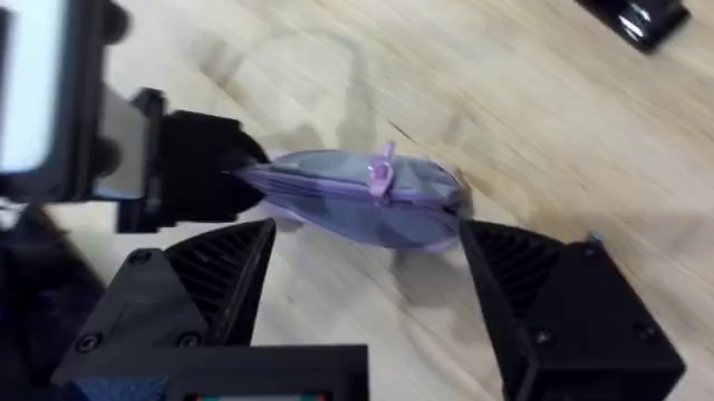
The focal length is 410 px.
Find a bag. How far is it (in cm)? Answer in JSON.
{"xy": [385, 198], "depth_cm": 29.5}
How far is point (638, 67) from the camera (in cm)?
34.2
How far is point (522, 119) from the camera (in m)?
0.370
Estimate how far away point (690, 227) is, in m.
0.324
